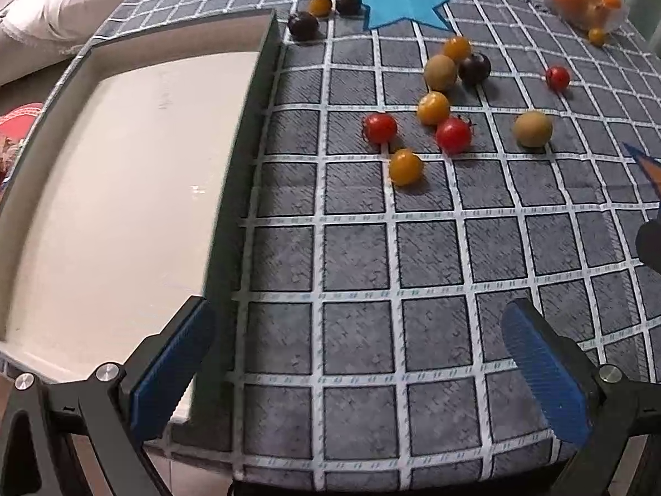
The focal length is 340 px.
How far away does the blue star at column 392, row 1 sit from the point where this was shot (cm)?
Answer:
31.1cm
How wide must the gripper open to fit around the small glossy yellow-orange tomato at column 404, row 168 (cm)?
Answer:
1.9cm
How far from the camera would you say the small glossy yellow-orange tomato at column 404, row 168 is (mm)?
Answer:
191mm
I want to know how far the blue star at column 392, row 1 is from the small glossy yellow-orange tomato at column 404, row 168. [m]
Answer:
0.222m
